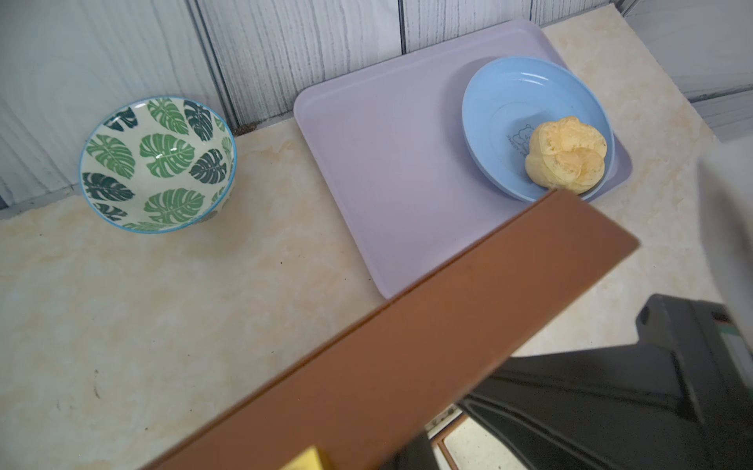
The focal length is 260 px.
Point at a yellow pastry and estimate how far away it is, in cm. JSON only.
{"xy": [568, 145], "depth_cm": 31.2}
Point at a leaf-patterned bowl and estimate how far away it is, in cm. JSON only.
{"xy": [158, 154], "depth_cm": 26.2}
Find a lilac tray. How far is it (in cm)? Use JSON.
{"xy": [419, 203], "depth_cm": 30.4}
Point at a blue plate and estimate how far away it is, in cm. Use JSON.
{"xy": [521, 92], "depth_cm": 35.9}
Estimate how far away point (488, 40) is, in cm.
38.5
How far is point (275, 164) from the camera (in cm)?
29.6
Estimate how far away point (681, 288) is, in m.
0.325
